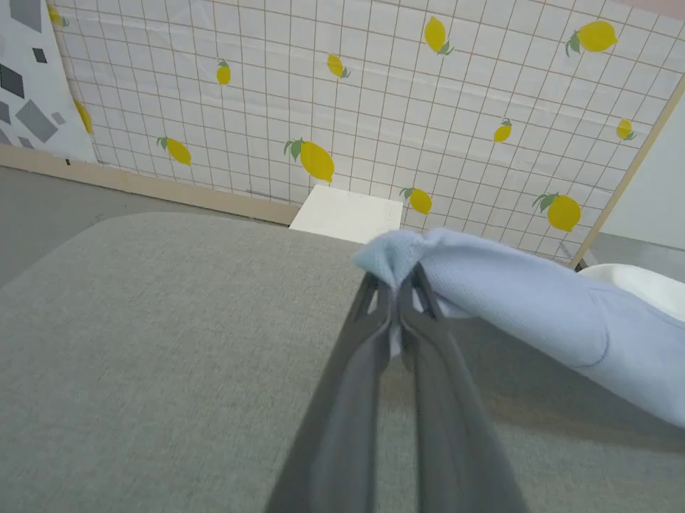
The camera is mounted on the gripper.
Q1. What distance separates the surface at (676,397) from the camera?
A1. I'd say 0.164 metres.

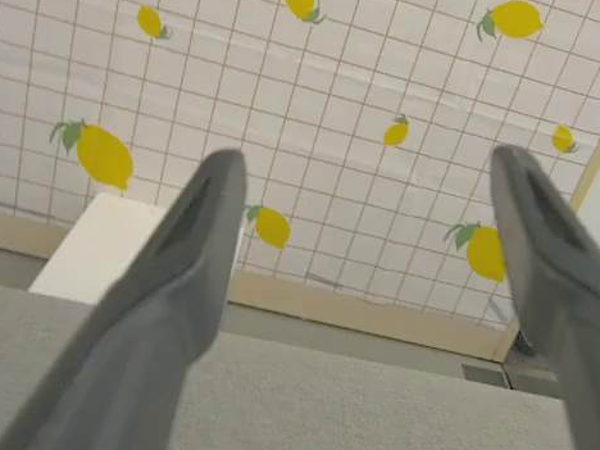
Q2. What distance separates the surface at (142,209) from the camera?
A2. I'd say 0.947 metres.

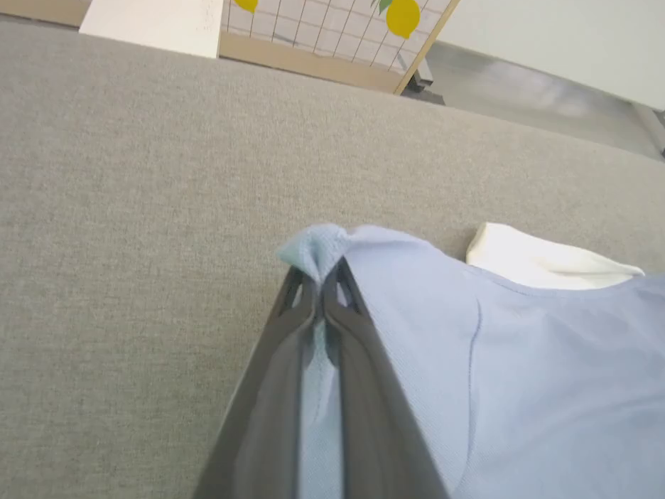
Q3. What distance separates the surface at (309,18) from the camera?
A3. I'd say 0.731 metres.

